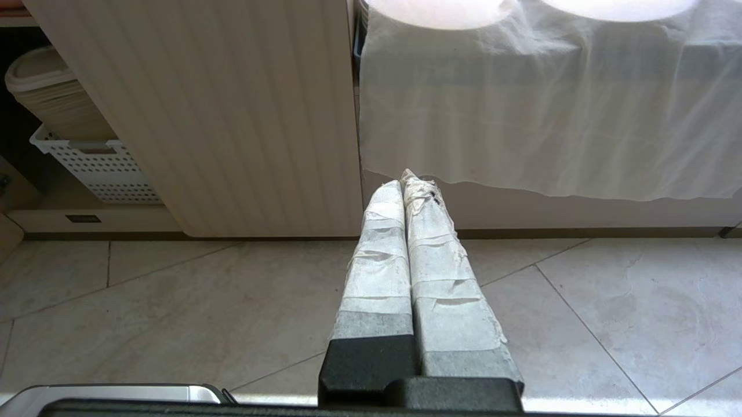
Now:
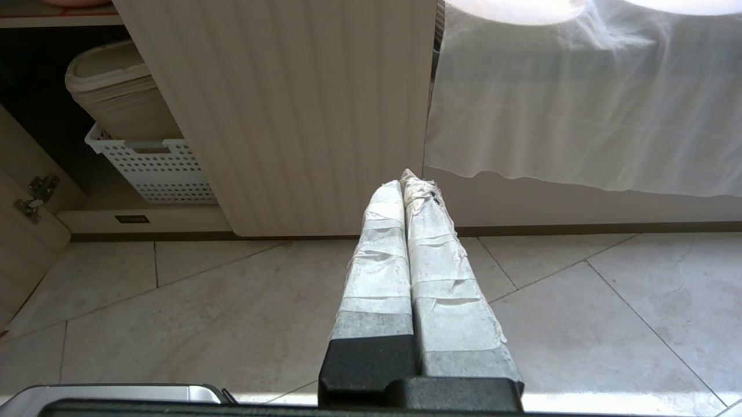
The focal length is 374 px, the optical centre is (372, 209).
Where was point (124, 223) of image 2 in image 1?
[76, 223]
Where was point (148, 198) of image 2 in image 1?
[102, 198]
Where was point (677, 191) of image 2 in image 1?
[620, 196]
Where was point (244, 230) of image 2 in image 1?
[194, 230]
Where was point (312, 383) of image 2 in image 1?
[249, 383]
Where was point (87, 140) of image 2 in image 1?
[32, 140]
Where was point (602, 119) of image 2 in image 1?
[533, 124]
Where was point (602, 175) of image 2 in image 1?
[542, 180]
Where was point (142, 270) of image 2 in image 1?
[94, 269]
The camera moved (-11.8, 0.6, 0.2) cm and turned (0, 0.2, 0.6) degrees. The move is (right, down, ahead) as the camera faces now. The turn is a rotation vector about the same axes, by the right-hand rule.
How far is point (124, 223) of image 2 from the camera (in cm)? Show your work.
Match in image 1: (76, 223)
Lens distortion: small
Corrected for the turn = (76, 223) rotated by (0, -0.2, -0.6) degrees = (74, 226)
Parallax in x = 74 - 124 = -50 px
Pixels from centre = 74 - 372 = -298 px
Depth = (focal length · move right - pixels from centre · move ahead) / parallax = (374 · (-11.8) - (-298) · 0.2) / (-50) = (-4413.2 - (-59.6)) / (-50) = -4353.6 / (-50) = 87.1 cm
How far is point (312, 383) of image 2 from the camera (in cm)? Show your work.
Match in image 1: (249, 383)
Lens distortion: small
Corrected for the turn = (249, 383) rotated by (0, -0.2, -0.6) degrees = (249, 384)
Parallax in x = 249 - 312 = -63 px
Pixels from centre = 249 - 372 = -123 px
Depth = (focal length · move right - pixels from centre · move ahead) / parallax = (374 · (-11.8) - (-123) · 0.2) / (-63) = (-4413.2 - (-24.6)) / (-63) = -4388.6 / (-63) = 69.7 cm
